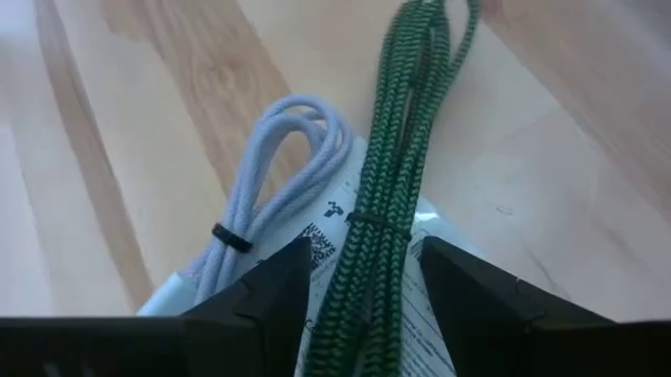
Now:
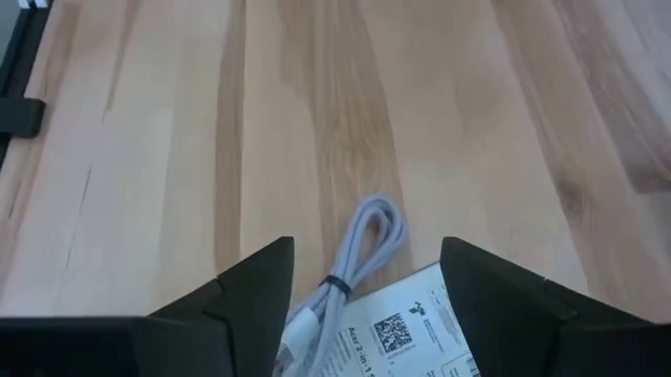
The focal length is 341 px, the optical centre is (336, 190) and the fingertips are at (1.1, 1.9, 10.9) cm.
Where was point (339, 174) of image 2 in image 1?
[212, 100]
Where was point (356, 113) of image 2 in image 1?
[206, 26]
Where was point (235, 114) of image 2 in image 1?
[70, 81]
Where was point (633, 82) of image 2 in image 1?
out of view
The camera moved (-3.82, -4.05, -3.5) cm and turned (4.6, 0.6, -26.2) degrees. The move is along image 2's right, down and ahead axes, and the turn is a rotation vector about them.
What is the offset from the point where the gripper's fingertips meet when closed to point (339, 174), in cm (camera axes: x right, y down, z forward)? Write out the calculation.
Match in image 1: (212, 100)
Lens distortion: small
Without the rotation = (212, 100) rotated by (-4.6, -0.6, 26.2) degrees = (256, 83)
Shift in y = 83 - 174 = -91 px
Pixels from centre = 83 - 190 = -107 px
Depth = (focal length · move down - pixels from centre · move ahead) / shift = (341 · (-4.05) - (-107) · (-3.5)) / (-91) = (-1381.05 - 374.5) / (-91) = -1755.55 / (-91) = 19.3 cm
Right of the camera = (x - centre x) · depth / focal length = (339 - 336) · 19.3 / 341 = 0.2 cm
Down from the camera = (y - centre y) · depth / focal length = (174 - 190) · 19.3 / 341 = -0.9 cm
From the fingertips = (right, down, depth) - fingertips = (0.2, -0.9, 19.3) - (1.1, 1.9, 10.9) = (-0.9, -2.8, 8.4) cm
Between the fingers? no
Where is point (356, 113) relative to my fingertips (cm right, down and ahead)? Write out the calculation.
Match in image 1: (206, 26)
Lens distortion: small
Without the rotation = (206, 26) rotated by (-4.6, -0.6, 26.2) degrees = (284, 18)
Shift in y = 18 - 113 = -95 px
Pixels from centre = 18 - 190 = -172 px
Depth = (focal length · move down - pixels from centre · move ahead) / shift = (341 · (-4.05) - (-172) · (-3.5)) / (-95) = (-1381.05 - 602) / (-95) = -1983.05 / (-95) = 20.9 cm
Right of the camera = (x - centre x) · depth / focal length = (356 - 336) · 20.9 / 341 = 1.2 cm
Down from the camera = (y - centre y) · depth / focal length = (113 - 190) · 20.9 / 341 = -4.7 cm
From the fingertips = (right, down, depth) - fingertips = (1.2, -4.7, 20.9) - (1.1, 1.9, 10.9) = (0.1, -6.6, 10.0) cm
Between the fingers? no
